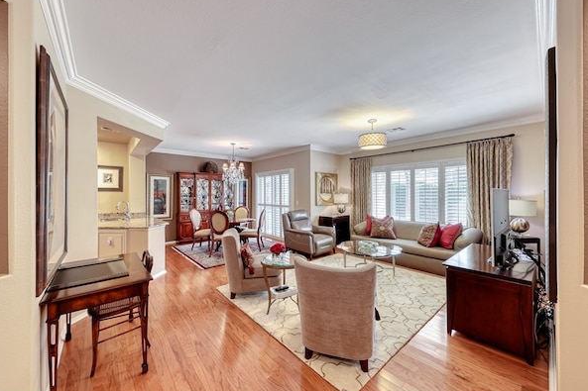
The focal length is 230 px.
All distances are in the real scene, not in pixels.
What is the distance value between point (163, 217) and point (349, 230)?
16.6ft

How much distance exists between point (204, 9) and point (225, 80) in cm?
101

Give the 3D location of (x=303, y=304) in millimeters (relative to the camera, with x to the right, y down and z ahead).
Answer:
(81, 908, 1922)

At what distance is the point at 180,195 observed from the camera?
645 cm

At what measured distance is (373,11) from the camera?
1.59 metres

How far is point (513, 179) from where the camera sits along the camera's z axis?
13.4ft

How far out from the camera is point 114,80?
252 cm

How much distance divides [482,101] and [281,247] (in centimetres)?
334

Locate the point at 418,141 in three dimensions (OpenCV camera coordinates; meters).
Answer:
(2.69, -1.17, 5.06)

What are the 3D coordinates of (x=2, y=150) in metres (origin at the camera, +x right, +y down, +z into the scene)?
(-1.35, -0.21, 1.06)

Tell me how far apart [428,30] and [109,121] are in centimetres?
353

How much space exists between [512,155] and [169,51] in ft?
17.1

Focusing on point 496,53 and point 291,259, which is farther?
point 291,259

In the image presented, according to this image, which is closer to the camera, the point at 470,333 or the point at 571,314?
the point at 571,314

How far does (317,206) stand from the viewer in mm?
6172

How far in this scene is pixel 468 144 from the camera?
14.4ft

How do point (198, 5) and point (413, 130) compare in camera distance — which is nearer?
point (198, 5)

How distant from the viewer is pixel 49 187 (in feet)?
4.94

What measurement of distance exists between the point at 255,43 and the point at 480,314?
3.11m

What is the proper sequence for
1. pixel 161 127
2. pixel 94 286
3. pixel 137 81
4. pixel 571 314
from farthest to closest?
pixel 161 127
pixel 137 81
pixel 94 286
pixel 571 314

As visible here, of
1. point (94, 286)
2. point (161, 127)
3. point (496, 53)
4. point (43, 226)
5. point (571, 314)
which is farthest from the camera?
point (161, 127)

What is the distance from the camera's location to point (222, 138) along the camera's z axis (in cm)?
518

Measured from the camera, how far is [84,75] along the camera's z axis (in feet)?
7.93
